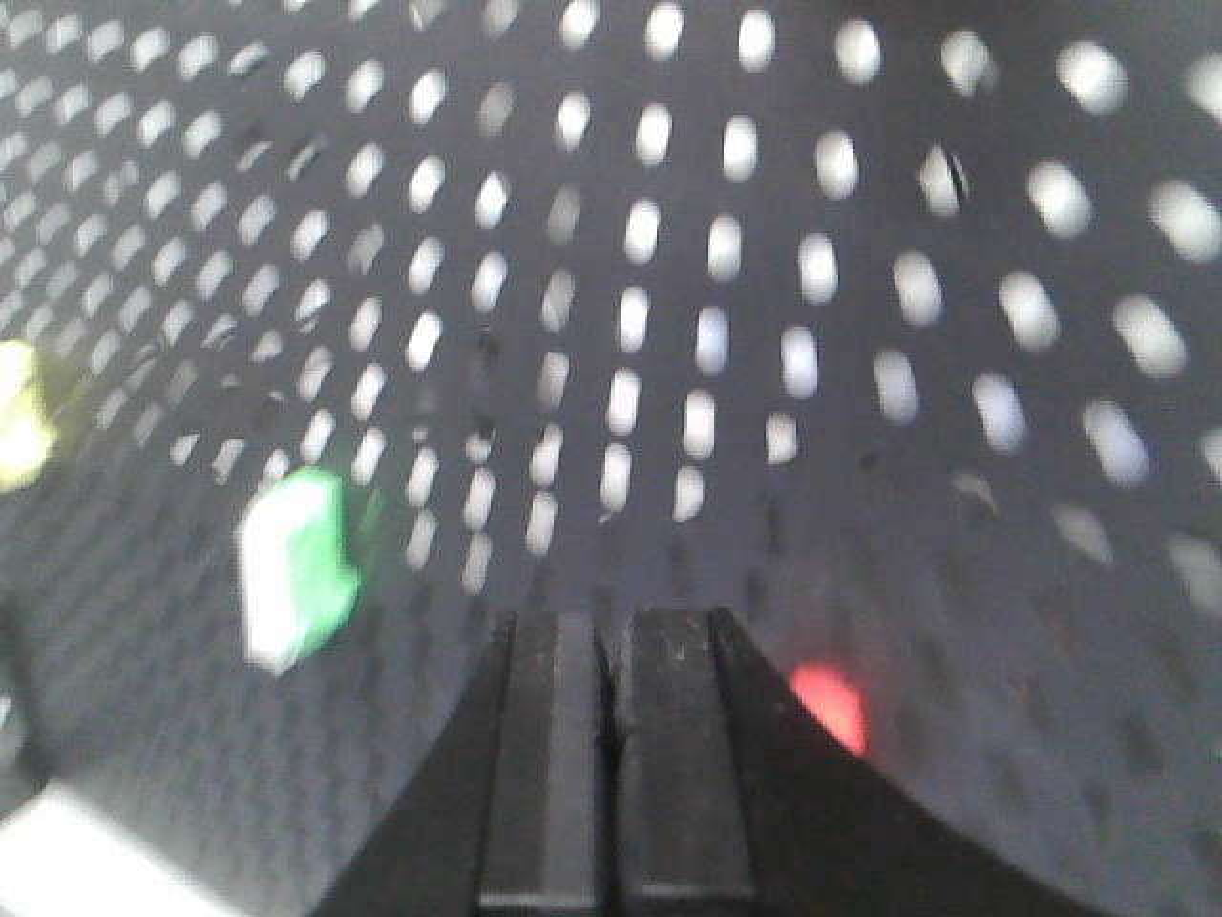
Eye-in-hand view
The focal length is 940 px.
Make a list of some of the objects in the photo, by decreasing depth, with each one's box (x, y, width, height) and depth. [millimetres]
1. red object: [790, 663, 79, 94], 172 mm
2. black object: [315, 611, 783, 306], 73 mm

